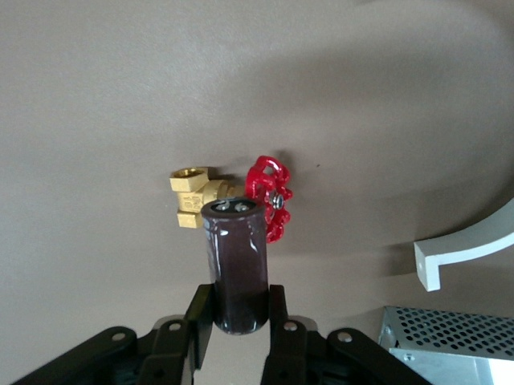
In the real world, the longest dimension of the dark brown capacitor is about 6.7 centimeters.
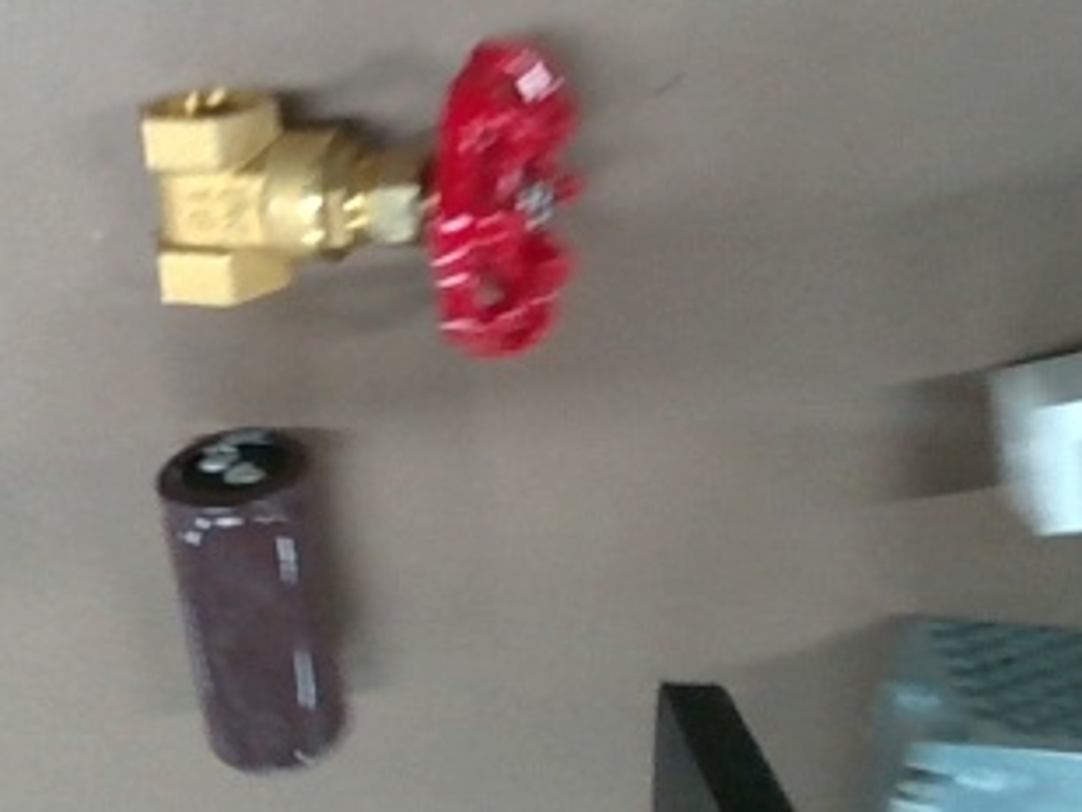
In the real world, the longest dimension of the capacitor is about 6.7 centimeters.
